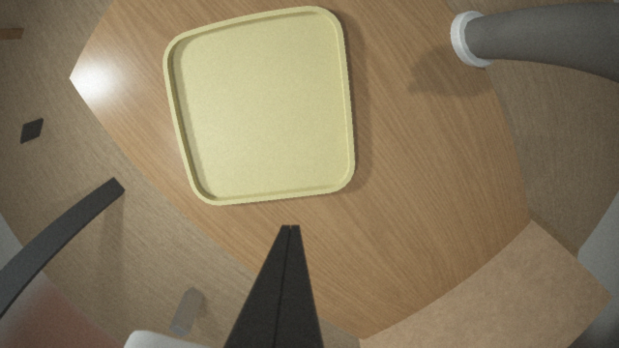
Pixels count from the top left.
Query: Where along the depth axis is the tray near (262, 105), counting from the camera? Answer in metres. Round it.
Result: 0.31 metres
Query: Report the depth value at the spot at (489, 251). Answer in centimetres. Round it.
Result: 44 centimetres
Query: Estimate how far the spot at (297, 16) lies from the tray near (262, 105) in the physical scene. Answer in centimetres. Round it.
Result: 13 centimetres
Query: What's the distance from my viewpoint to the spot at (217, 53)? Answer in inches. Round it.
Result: 11 inches
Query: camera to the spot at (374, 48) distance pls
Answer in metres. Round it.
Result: 0.29 metres
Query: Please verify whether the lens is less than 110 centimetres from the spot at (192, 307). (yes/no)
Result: no
